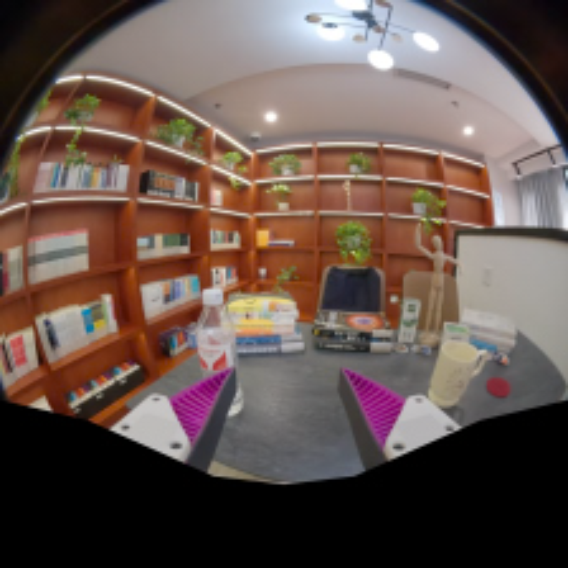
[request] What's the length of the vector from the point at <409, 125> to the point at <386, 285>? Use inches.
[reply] Roughly 76.2 inches
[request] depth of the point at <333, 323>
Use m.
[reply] Roughly 0.660 metres
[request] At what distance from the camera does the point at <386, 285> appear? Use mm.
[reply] Roughly 2463 millimetres
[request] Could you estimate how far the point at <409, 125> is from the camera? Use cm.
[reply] Roughly 163.2 centimetres
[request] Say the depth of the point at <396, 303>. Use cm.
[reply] Roughly 239.1 centimetres
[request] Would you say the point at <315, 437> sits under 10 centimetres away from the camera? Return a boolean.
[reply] False
